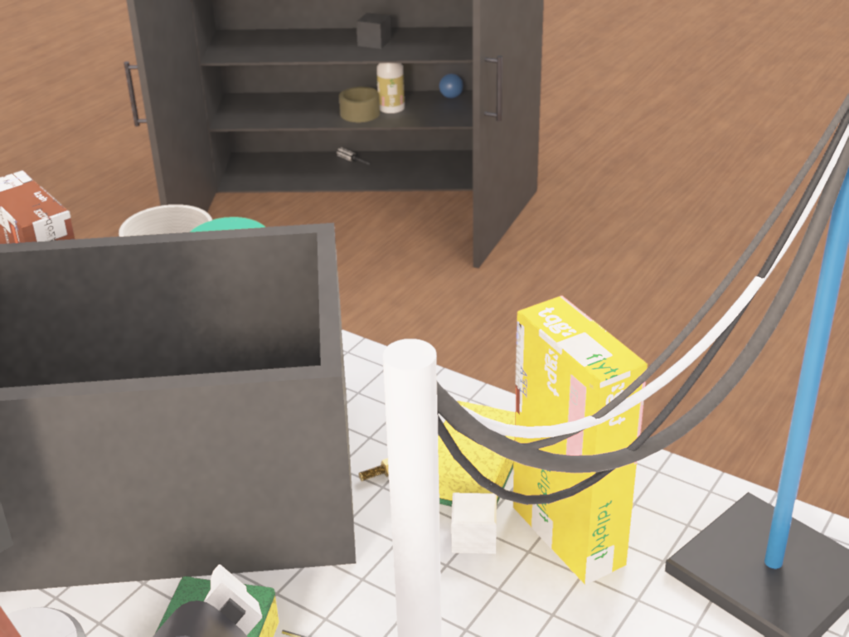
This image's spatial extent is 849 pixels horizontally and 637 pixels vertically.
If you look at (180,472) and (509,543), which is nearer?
(180,472)

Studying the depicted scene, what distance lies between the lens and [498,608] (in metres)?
0.830

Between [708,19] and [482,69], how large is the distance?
1691 millimetres

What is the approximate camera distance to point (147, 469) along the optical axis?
801 millimetres

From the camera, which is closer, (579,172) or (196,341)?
(196,341)

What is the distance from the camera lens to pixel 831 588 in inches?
32.22

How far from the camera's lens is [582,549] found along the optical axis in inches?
32.75

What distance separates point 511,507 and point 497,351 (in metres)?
1.416

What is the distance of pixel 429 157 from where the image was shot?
3.006 m

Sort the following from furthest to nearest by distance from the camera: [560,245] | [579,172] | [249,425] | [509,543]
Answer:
[579,172], [560,245], [509,543], [249,425]

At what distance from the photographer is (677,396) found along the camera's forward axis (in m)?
0.628

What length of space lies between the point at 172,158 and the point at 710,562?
1.884m

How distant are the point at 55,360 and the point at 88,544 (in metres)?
0.195

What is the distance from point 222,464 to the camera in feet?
2.638

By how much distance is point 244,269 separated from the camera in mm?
937

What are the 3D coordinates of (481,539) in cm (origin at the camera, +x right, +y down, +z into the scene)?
(4.1, 15.9, 86.3)

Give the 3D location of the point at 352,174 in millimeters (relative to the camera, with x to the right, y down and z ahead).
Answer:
(-176, -353, 2937)
